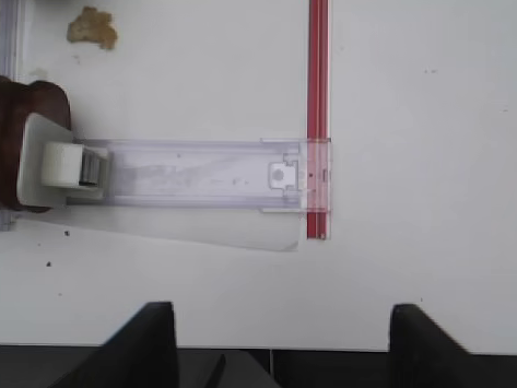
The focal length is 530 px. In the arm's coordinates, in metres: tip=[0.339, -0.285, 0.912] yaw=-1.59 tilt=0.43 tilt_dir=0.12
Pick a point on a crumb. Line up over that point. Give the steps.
Crumb: at (92, 27)
Spot straight below the gripper: (299, 276)
Error right in the picture ≈ -0.109 m
Error up in the picture ≈ 0.129 m
Picture right, in the arm's axes = (cos(yaw), sin(yaw)) = (cos(-1.59), sin(-1.59)) = (-0.019, -1.000)
Picture up, in the arm's axes = (-sin(yaw), cos(yaw)) = (1.000, -0.019)
Move = error right × picture right + error up × picture up = -0.109 × (-0.019, -1.000) + 0.129 × (1.000, -0.019) = (0.131, 0.107) m
Goal = tip + move = (0.339, -0.285) + (0.131, 0.107) = (0.470, -0.178) m
Length of the move = √(0.131² + 0.107²) = 0.169 m
Lined up already (within 0.02 m)? 0.169 ≥ 0.02, so no
